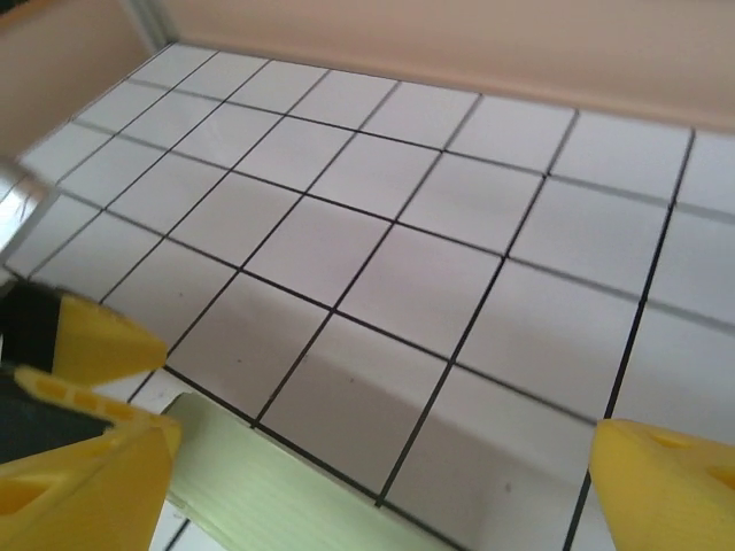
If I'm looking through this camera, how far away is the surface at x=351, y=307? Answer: 13.9 inches
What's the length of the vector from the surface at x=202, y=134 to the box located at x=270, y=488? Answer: 18.0 inches
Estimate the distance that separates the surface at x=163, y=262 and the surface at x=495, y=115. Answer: 14.0 inches
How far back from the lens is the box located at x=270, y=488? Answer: 7.3 inches
